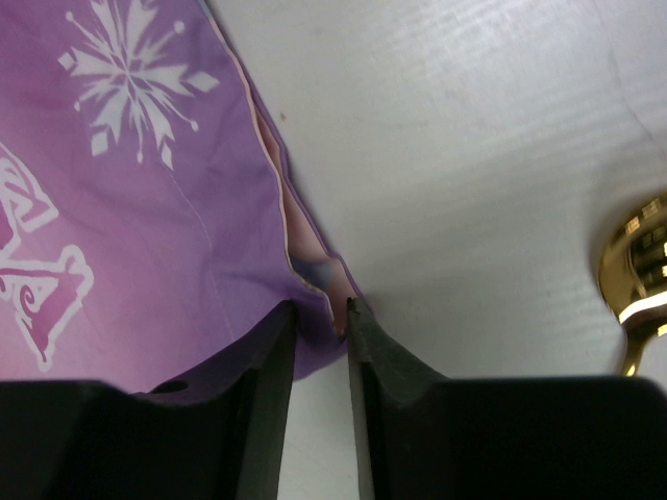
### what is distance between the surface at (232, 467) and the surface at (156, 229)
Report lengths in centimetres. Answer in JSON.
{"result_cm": 13.4}

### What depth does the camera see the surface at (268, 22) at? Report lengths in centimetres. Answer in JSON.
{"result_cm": 13.7}

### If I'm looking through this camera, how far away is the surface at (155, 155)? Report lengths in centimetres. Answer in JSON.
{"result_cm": 16.4}

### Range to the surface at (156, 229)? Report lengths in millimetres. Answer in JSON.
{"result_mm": 176}

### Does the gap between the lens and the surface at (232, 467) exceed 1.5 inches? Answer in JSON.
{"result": true}

